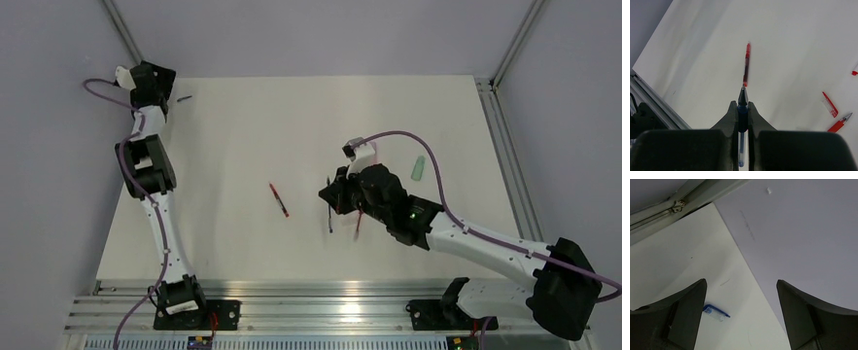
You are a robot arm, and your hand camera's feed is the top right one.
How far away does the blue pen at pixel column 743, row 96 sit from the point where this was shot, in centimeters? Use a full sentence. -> The range from the camera to the blue pen at pixel column 743, row 96 is 10.8 cm.
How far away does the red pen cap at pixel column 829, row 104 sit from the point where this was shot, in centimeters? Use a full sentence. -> The range from the camera to the red pen cap at pixel column 829, row 104 is 26.4 cm.
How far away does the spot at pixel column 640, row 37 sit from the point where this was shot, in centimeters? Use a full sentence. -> The range from the camera to the spot at pixel column 640, row 37 is 56.0 cm.
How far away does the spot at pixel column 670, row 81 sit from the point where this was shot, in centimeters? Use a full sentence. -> The range from the camera to the spot at pixel column 670, row 81 is 45.1 cm.
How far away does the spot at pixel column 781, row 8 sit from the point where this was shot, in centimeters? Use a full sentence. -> The range from the camera to the spot at pixel column 781, row 8 is 35.6 cm.
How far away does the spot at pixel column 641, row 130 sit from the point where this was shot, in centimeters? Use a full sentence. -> The range from the camera to the spot at pixel column 641, row 130 is 38.1 cm.
